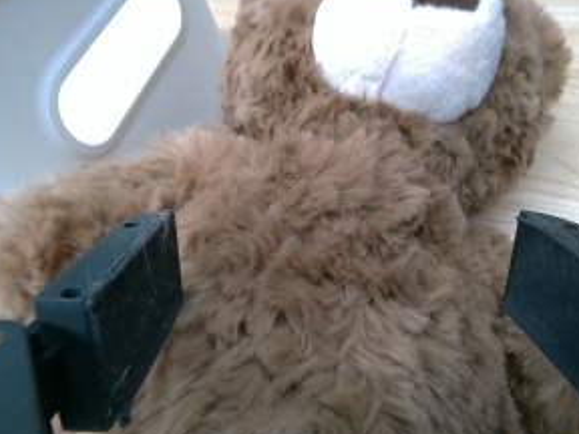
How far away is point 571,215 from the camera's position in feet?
0.64

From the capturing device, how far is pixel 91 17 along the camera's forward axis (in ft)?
0.53

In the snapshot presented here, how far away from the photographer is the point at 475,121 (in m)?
0.14

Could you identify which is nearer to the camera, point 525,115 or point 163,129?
point 525,115

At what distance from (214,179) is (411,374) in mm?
73

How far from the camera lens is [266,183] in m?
0.12

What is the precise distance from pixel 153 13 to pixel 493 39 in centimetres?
14.3

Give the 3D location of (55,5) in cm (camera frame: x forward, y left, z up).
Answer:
(14.6, 7.6, 6.9)

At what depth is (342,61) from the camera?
137 millimetres

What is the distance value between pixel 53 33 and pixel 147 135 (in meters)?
0.06

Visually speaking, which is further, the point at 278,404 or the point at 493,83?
the point at 493,83

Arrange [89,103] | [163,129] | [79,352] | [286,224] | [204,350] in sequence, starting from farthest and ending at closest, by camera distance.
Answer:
1. [163,129]
2. [89,103]
3. [286,224]
4. [204,350]
5. [79,352]

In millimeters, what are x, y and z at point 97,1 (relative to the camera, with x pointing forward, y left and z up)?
(163, 70, 79)

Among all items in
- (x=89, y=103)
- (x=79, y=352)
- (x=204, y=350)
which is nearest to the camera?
(x=79, y=352)

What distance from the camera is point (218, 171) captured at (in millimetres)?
129

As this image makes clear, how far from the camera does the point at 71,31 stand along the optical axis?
153mm

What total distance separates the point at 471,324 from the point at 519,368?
0.03 metres

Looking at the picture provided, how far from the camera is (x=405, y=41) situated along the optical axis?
0.421 ft

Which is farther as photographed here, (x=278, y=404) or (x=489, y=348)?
(x=489, y=348)

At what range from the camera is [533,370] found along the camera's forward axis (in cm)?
12.2

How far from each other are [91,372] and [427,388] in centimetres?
6.9

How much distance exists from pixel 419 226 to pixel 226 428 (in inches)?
2.76

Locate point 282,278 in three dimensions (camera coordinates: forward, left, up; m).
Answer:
(0.105, 0.001, -0.015)
